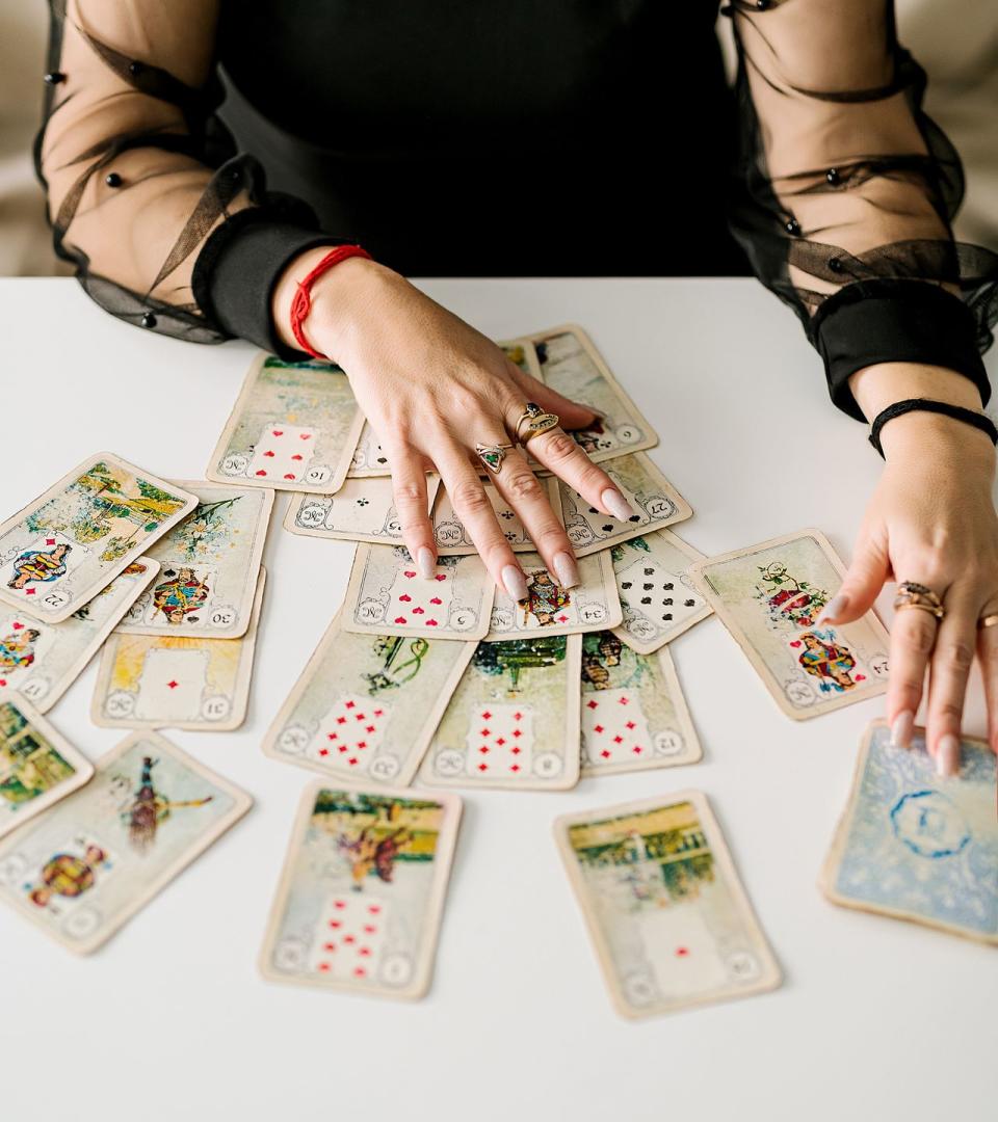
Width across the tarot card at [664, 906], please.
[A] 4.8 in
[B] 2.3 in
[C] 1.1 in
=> [B] 2.3 in
